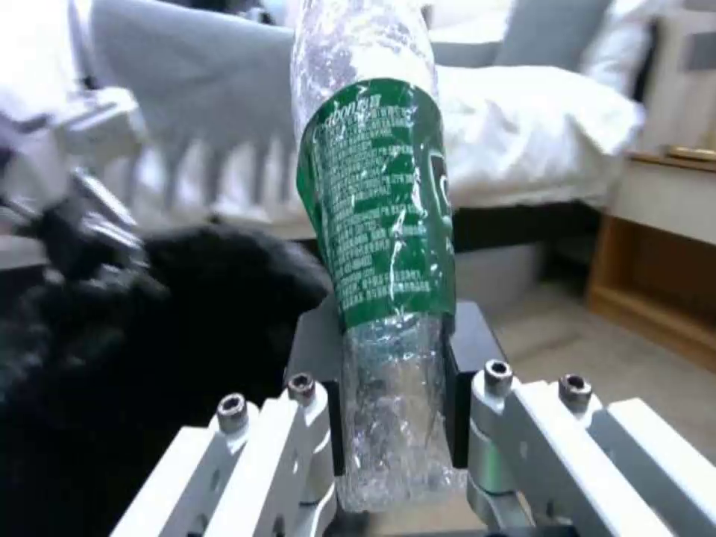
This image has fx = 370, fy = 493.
The Euclidean distance from the surface at (567, 143) to the surface at (506, 71) measures 33 cm.
The distance of the surface at (553, 66) from the surface at (546, 312) is about 67 cm.
Along the camera's viewing axis, the surface at (546, 312) is 127 cm out.
Comparing the surface at (567, 143) with the surface at (122, 143), the object at greater depth is the surface at (567, 143).
The estimated depth of the surface at (541, 105) from the camera is 104 cm.
